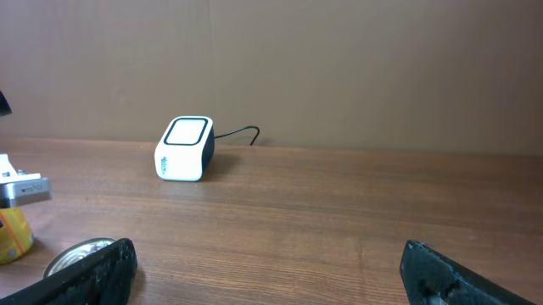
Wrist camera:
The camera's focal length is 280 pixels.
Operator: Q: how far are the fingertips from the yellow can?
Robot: Close to 40.2 cm.
